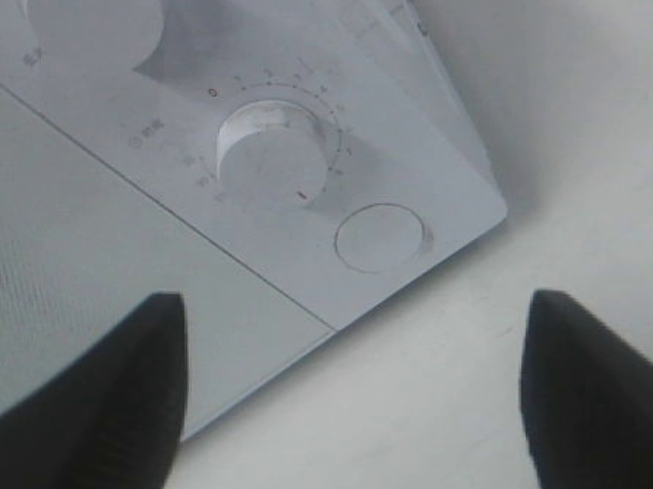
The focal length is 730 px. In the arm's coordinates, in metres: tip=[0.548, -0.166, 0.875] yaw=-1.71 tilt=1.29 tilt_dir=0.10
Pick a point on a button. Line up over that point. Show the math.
Button: pixel (378, 237)
Where the gripper would land: below the picture
Error right in the picture ≈ -0.058 m
Error up in the picture ≈ 0.121 m
Picture right, in the arm's axes = (cos(yaw), sin(yaw)) = (cos(-1.71), sin(-1.71)) = (-0.139, -0.990)
Picture up, in the arm's axes = (-sin(yaw), cos(yaw)) = (0.990, -0.139)
Move = error right * picture right + error up * picture up = -0.058 * (-0.139, -0.990) + 0.121 * (0.990, -0.139) = (0.128, 0.041) m
Target = tip + move = (0.548, -0.166) + (0.128, 0.041) = (0.676, -0.125) m
Length of the move = sqrt(0.128^2 + 0.041^2) = 0.134 m
Lined up before moving (within 0.02 m)? 0.134 >= 0.02, so no
